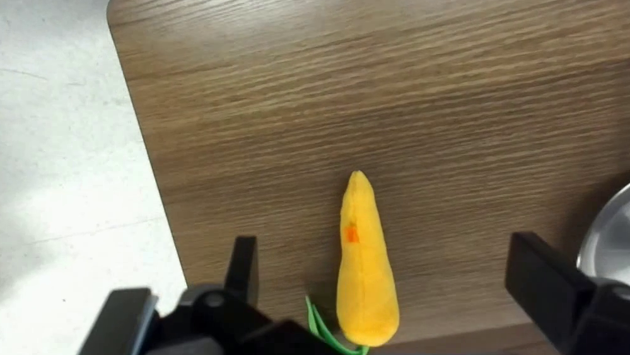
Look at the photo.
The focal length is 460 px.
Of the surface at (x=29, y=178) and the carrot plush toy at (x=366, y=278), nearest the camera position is the carrot plush toy at (x=366, y=278).
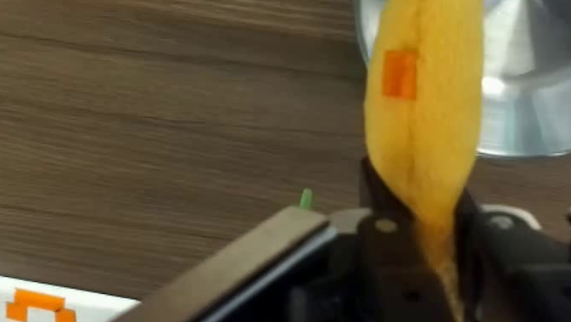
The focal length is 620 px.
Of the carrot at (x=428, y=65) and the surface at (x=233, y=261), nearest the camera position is the surface at (x=233, y=261).
